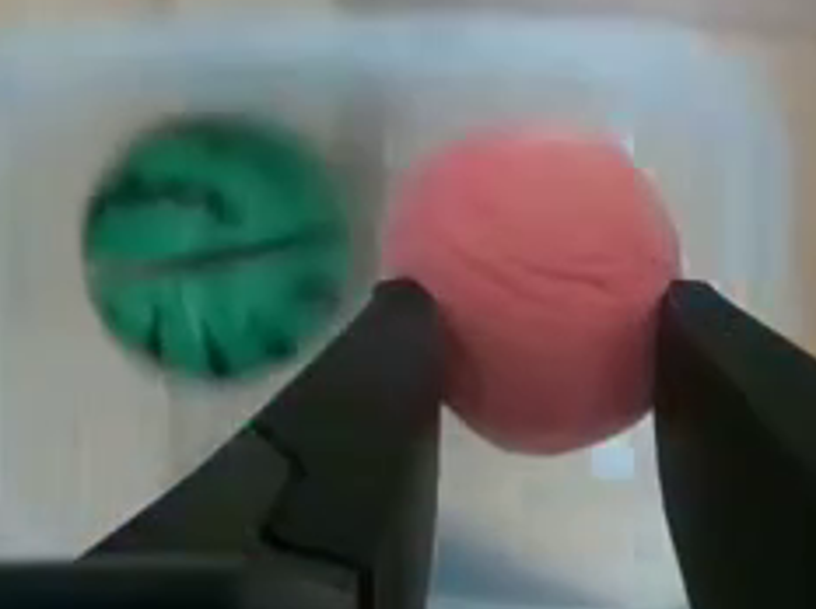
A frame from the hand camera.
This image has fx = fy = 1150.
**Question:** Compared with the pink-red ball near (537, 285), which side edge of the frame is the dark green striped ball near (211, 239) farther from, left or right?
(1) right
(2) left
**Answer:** 1

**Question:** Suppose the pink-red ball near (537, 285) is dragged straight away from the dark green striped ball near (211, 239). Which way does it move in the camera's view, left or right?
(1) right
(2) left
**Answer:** 1

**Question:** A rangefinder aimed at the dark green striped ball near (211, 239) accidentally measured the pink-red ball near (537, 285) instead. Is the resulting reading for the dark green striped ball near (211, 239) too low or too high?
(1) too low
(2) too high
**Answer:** 1

